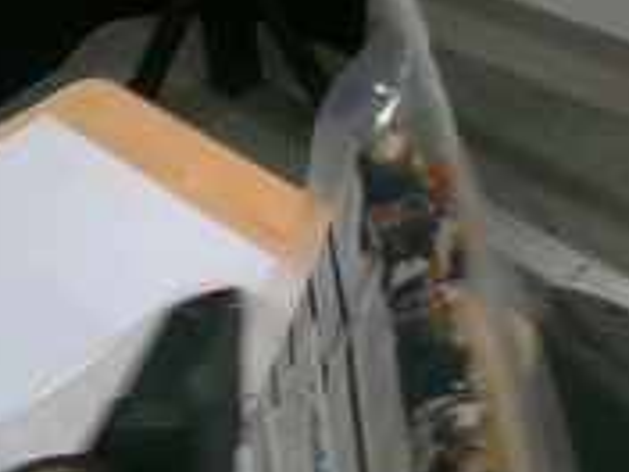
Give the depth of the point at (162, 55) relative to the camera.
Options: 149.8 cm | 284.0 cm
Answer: 149.8 cm
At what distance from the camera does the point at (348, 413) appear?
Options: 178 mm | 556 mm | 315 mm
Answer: 178 mm
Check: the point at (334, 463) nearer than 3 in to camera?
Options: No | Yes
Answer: No
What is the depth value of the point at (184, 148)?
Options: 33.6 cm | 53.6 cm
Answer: 53.6 cm
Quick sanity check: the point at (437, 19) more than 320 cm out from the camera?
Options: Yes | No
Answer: No
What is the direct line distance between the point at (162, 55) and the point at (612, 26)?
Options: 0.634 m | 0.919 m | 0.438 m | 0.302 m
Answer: 0.919 m
